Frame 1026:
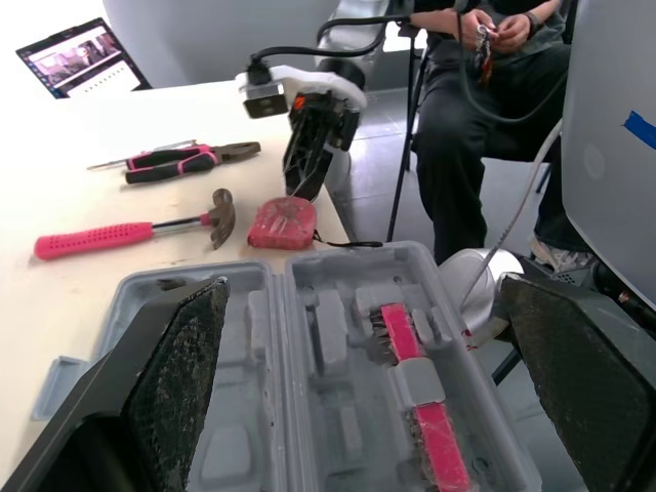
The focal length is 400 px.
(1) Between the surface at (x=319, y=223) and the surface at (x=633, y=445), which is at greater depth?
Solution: surface at (x=319, y=223)
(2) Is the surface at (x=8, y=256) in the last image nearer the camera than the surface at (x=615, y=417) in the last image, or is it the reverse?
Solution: surface at (x=615, y=417) in the last image
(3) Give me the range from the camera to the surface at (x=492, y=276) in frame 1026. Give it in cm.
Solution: 37.6
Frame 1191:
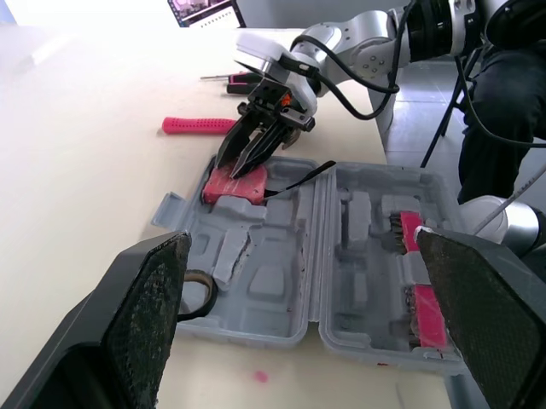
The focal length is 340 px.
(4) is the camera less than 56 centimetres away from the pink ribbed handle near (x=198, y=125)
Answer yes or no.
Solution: yes
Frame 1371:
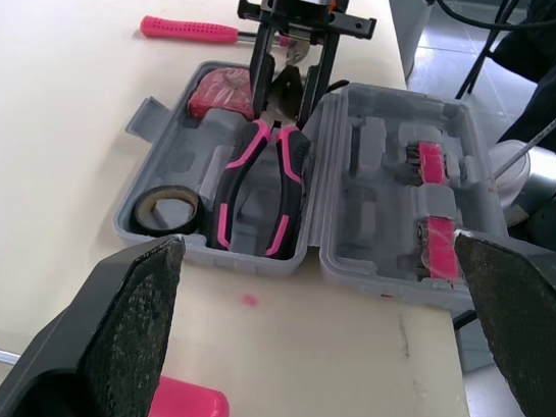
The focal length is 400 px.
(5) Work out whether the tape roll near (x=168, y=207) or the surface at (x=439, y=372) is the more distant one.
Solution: tape roll near (x=168, y=207)
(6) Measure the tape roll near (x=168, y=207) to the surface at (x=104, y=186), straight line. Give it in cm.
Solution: 6.3
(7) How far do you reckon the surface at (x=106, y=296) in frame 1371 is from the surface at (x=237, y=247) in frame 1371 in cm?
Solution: 18.4
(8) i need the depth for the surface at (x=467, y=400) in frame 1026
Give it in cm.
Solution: 23.6
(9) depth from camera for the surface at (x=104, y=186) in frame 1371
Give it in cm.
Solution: 28.6
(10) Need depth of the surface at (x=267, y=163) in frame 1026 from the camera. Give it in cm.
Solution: 45.4
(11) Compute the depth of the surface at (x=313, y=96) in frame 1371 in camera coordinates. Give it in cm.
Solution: 30.0
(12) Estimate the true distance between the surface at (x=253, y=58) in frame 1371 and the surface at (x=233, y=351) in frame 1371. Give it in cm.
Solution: 20.5
